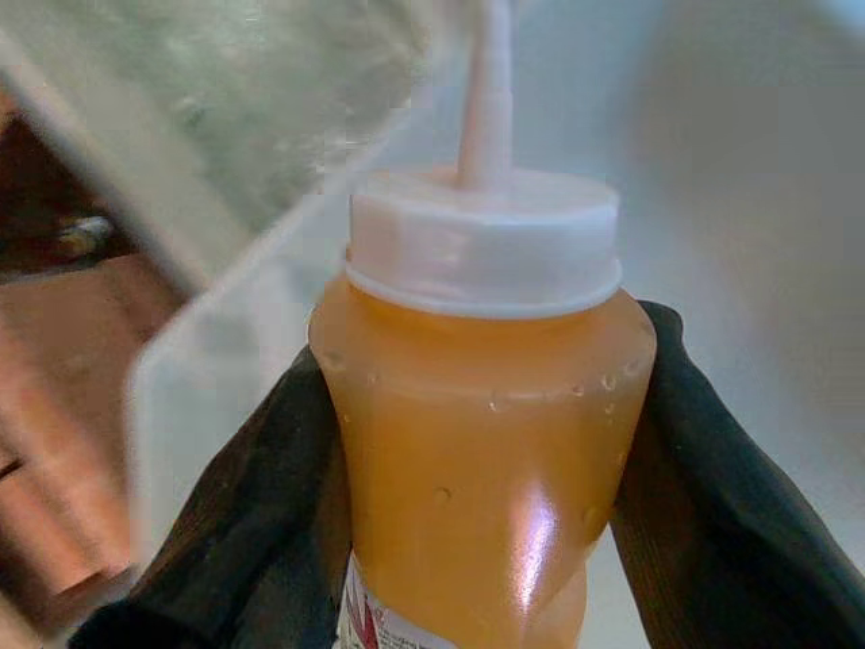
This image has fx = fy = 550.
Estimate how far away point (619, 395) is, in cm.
6.3
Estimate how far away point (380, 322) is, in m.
0.06
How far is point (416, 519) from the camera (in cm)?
6.8
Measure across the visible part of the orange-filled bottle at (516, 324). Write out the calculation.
True span ~ 4.3 cm
Endpoints: (311, 324), (650, 324)
Span in the image = 650 - 311 = 339 px
